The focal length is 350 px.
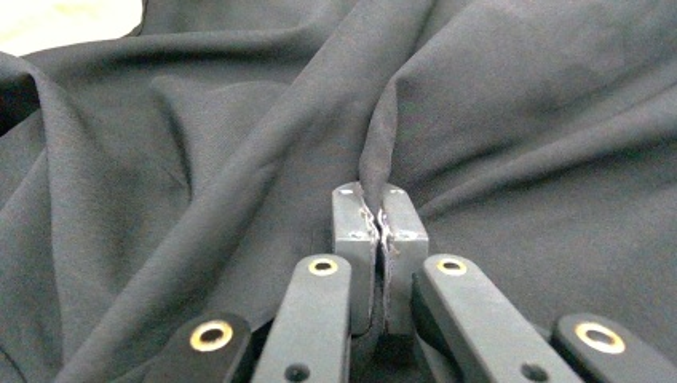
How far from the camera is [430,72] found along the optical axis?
0.502ft

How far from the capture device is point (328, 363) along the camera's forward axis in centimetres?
4.9

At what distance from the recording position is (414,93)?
0.505ft

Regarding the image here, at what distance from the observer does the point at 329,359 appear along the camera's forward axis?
49 mm
